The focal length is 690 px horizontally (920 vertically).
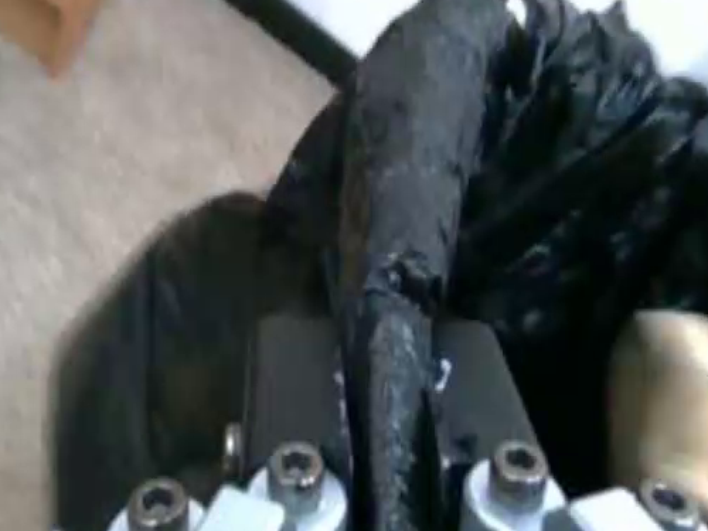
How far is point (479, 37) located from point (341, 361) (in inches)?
2.40

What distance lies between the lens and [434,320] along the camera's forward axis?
0.367 ft

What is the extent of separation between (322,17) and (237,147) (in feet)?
0.847

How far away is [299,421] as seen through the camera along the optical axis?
9.5 cm

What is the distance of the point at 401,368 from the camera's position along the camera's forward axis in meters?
0.101

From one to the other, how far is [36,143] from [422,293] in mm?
580

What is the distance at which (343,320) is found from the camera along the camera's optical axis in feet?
0.357

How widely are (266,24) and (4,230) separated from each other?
519 millimetres

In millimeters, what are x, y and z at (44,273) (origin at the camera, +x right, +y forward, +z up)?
(-246, 531, -5)

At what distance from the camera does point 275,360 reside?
105mm

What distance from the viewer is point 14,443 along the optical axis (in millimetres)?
444

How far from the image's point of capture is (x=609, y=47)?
18.8cm

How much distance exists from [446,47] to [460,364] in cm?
4.7

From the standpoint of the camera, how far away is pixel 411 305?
0.350 feet

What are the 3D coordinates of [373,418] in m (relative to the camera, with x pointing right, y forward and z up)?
(0.003, 0.097, -0.016)

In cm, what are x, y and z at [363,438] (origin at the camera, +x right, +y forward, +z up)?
(0.1, 9.7, -1.8)

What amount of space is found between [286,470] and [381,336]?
0.023 metres

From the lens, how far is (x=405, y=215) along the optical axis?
11.0cm
